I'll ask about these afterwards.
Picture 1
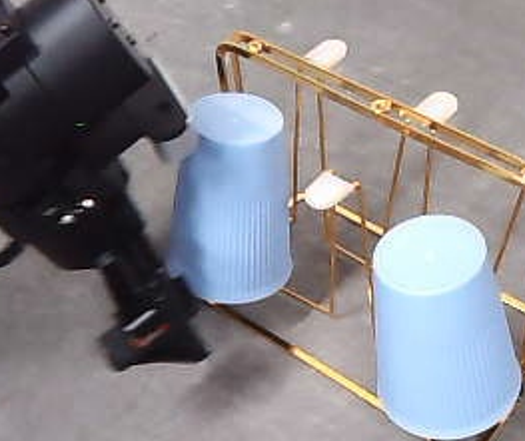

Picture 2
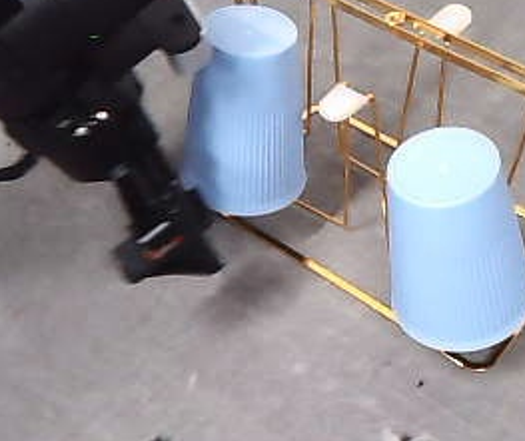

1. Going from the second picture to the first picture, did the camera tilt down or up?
up
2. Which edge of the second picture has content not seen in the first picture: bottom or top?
bottom
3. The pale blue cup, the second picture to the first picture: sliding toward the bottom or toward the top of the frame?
toward the bottom
